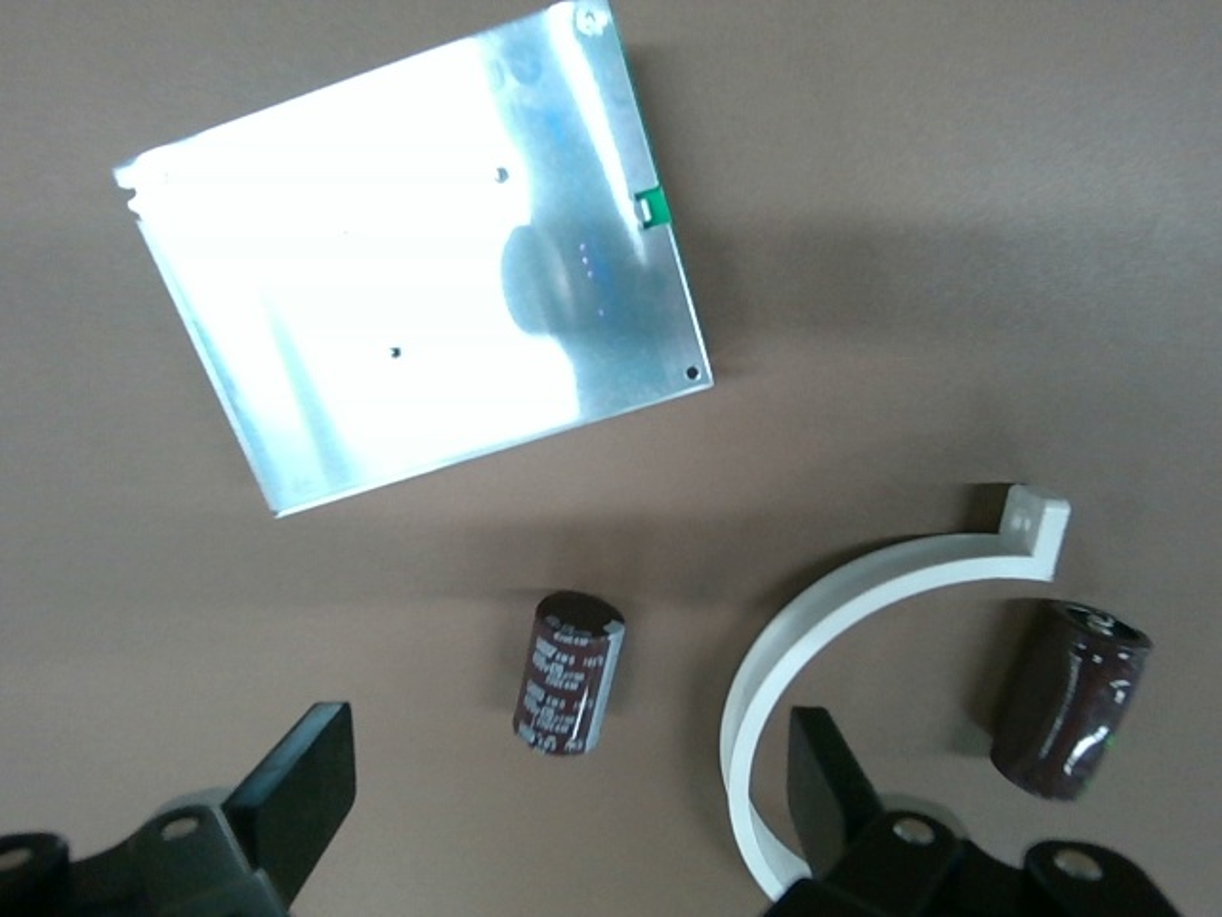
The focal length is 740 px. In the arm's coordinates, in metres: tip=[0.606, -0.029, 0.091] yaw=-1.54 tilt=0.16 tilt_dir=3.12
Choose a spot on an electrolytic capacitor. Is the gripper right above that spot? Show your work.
Electrolytic capacitor: pixel (571, 675)
Going straight down, the gripper lands at: (589, 578)
Error right in the image ≈ -0.005 m
Error up in the image ≈ -0.021 m
Image right, in the arm's axes = (cos(yaw), sin(yaw)) = (cos(-1.54), sin(-1.54)) = (0.031, -1.000)
Image up, in the arm's axes = (-sin(yaw), cos(yaw)) = (1.000, 0.031)
Move = error right × image right + error up × image up = -0.005 × (0.031, -1.000) + (-0.021) × (1.000, 0.031) = (-0.021, 0.004) m
New position = tip + move = (0.606, -0.029) + (-0.021, 0.004) = (0.585, -0.025) m
Distance to move = √((-0.021)² + 0.004²) = 0.021 m
Lined up (within 0.02 m)? 0.021 ≥ 0.02, so no
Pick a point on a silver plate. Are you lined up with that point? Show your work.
Silver plate: pixel (411, 268)
Going straight down, the gripper lands at: (589, 578)
Error right in the image ≈ -0.041 m
Error up in the image ≈ 0.104 m
Image right, in the arm's axes = (cos(yaw), sin(yaw)) = (cos(-1.54), sin(-1.54)) = (0.031, -1.000)
Image up, in the arm's axes = (-sin(yaw), cos(yaw)) = (1.000, 0.031)
Move = error right × image right + error up × image up = -0.041 × (0.031, -1.000) + 0.104 × (1.000, 0.031) = (0.103, 0.044) m
New position = tip + move = (0.606, -0.029) + (0.103, 0.044) = (0.709, 0.015) m
Distance to move = √(0.103² + 0.044²) = 0.112 m
Lined up (within 0.02 m)? 0.112 ≥ 0.02, so no
